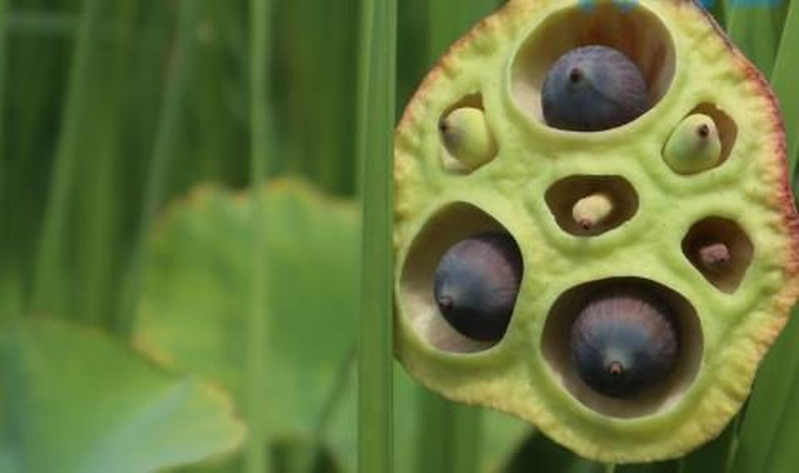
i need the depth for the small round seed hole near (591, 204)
Looks like 263 millimetres.

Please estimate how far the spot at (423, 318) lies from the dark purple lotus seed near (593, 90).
Looks like 40 millimetres.

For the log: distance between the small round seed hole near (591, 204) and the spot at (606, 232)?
It comes to 4 millimetres.

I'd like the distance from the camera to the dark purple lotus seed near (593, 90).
Roughly 263 millimetres from the viewpoint.

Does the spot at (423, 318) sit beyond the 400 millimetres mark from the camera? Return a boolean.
false

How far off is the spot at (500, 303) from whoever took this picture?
267 millimetres.

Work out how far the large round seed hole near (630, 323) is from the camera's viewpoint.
That's 259 millimetres.

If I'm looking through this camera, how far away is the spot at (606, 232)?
Roughly 264 millimetres from the viewpoint.

